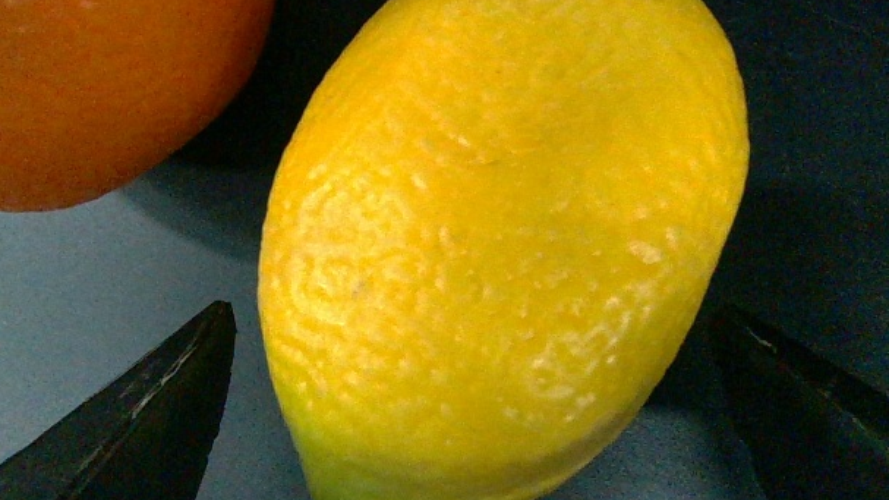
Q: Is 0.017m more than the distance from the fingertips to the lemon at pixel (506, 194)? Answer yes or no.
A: no
